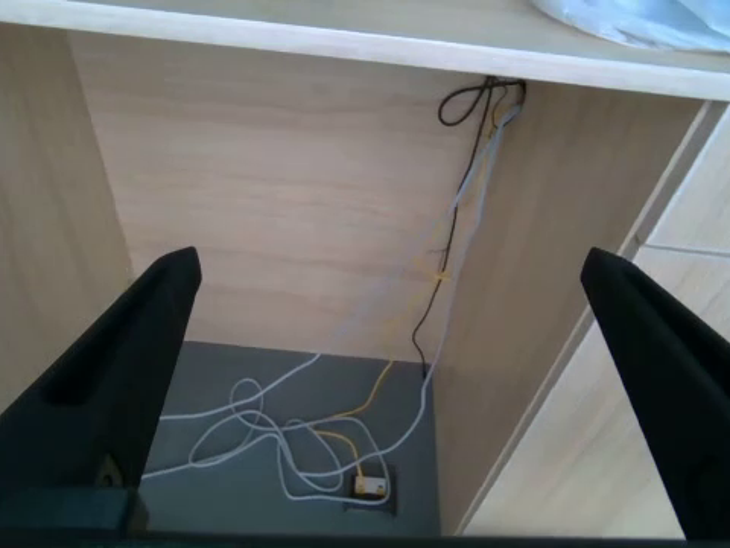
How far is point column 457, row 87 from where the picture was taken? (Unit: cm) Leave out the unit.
91.0
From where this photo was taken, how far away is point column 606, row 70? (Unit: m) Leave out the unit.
0.370
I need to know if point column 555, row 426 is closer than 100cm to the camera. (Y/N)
Y.
